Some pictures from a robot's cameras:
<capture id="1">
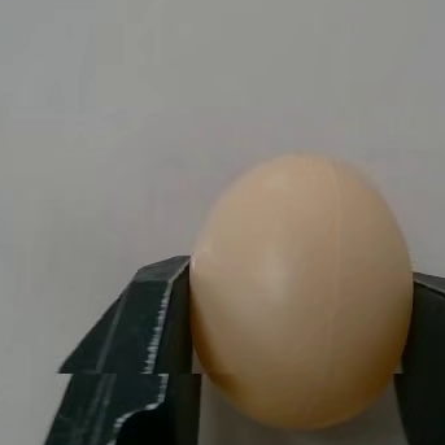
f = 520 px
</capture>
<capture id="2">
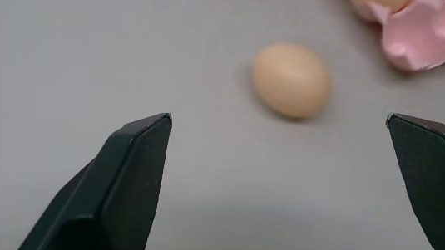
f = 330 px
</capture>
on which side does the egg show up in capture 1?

right

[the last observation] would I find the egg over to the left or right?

right

